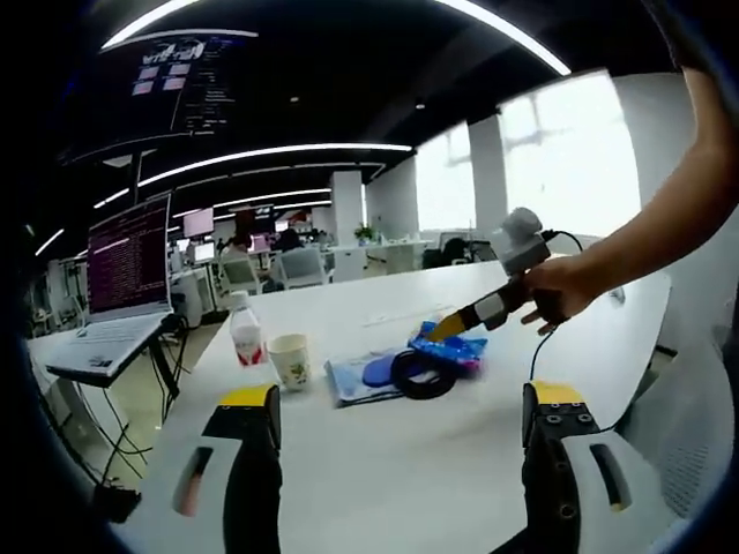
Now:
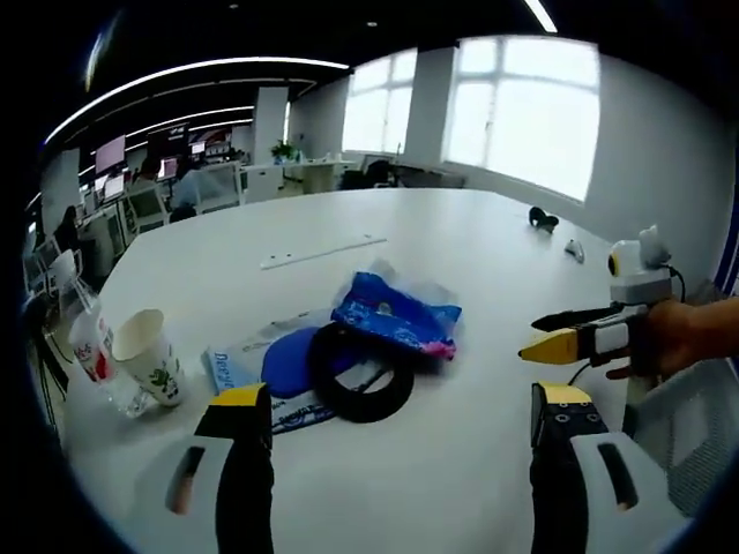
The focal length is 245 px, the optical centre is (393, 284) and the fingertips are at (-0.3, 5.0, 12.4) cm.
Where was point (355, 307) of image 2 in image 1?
[422, 341]
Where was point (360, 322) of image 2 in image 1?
[424, 348]
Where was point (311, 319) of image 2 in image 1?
[395, 350]
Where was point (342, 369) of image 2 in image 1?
[412, 374]
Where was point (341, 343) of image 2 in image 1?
[412, 361]
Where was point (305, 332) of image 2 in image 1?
[390, 356]
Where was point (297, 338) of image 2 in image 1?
[385, 359]
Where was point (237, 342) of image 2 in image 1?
[346, 360]
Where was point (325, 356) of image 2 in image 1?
[402, 366]
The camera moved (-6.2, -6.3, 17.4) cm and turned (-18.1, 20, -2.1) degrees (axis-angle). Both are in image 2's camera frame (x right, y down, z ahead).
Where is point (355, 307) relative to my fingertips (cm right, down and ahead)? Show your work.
Same point in image 1: (422, 341)
Lens distortion: small
Corrected for the turn = (422, 341) rotated by (18.1, -20, 2.1) degrees = (334, 262)
Shift in y = 262 - 307 = -45 px
Pixels from centre = 262 - 284 = -22 px
Depth = (focal length * move down - pixels from centre * move ahead) / shift = (245 * (-6.3) - (-22) * 17.4) / (-45) = (-1543.5 - (-382.8)) / (-45) = -1160.7 / (-45) = 25.8 cm
Right of the camera = (x - centre x) * depth / focal length = (355 - 393) * 25.8 / 245 = -4.0 cm
Down from the camera = (y - centre y) * depth / focal length = (307 - 284) * 25.8 / 245 = 2.4 cm
From the fingertips = (right, down, depth) - fingertips = (-4.0, 2.4, 25.8) - (-0.3, 5.0, 12.4) = (-3.7, -2.6, 13.4) cm
If I closed now, would that point be between the fingertips? no
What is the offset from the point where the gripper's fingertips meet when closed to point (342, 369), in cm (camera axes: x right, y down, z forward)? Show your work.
Same point in image 1: (412, 374)
Lens distortion: small
Corrected for the turn = (412, 374) rotated by (18.1, -20, 2.1) degrees = (324, 293)
Shift in y = 293 - 369 = -76 px
Pixels from centre = 293 - 284 = 9 px
Depth = (focal length * move down - pixels from centre * move ahead) / shift = (245 * (-6.3) - 9 * 17.4) / (-76) = (-1543.5 - 156.6) / (-76) = -1700.1 / (-76) = 22.4 cm
Right of the camera ~ -5.0 cm
Down from the camera ~ 8.3 cm
From the fingertips = (right, down, depth) - fingertips = (-5.0, 8.3, 22.4) - (-0.3, 5.0, 12.4) = (-4.7, 3.3, 10.0) cm
If I closed now, would that point be between the fingertips? no
